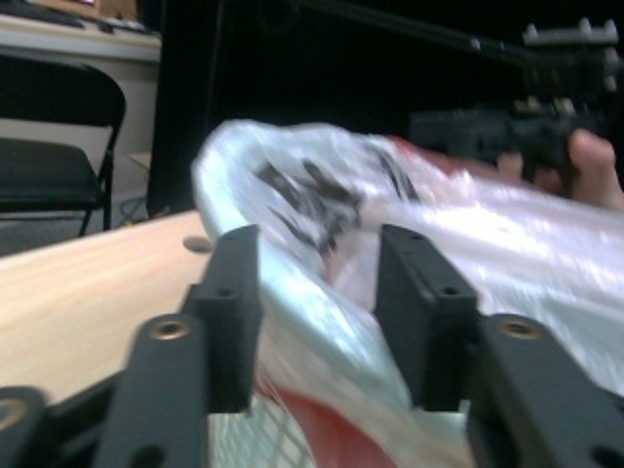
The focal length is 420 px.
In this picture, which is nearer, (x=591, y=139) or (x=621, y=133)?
(x=591, y=139)

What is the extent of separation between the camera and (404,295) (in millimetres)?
89

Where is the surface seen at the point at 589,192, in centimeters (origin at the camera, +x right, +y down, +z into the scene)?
(20.2, -3.1, 32.3)

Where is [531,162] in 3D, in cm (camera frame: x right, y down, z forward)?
(15.7, -5.1, 31.5)

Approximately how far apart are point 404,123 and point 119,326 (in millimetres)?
1139

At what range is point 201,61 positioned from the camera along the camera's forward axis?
1508mm

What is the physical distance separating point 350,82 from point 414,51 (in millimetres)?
231

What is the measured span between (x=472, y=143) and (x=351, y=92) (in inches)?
47.40

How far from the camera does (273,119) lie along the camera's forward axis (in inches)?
64.02

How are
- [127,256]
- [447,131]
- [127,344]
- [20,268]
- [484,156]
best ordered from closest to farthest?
1. [484,156]
2. [447,131]
3. [127,344]
4. [20,268]
5. [127,256]

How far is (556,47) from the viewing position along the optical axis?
343 millimetres

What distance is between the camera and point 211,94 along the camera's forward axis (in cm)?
157.9

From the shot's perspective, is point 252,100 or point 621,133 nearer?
point 621,133

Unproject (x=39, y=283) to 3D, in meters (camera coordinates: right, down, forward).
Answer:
(-0.299, 0.055, 0.441)

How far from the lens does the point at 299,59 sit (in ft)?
4.985

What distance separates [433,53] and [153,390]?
137.7 cm

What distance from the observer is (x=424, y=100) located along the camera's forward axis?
1.307 metres

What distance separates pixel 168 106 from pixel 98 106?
0.520m

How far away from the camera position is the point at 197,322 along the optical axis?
71 mm

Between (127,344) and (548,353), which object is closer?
(548,353)

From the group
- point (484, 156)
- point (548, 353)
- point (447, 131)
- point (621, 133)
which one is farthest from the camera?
point (621, 133)

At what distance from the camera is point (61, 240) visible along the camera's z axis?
1569 millimetres

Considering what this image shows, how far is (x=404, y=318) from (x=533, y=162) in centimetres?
27.4
